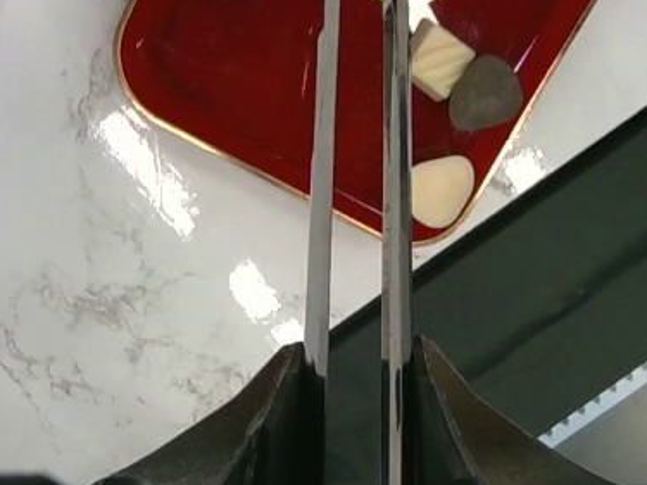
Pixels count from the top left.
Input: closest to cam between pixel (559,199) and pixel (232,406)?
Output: Pixel (232,406).
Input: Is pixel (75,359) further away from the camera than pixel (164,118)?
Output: Yes.
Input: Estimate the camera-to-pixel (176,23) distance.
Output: Approx. 29 centimeters.
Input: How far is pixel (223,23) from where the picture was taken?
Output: Approx. 29 centimeters.
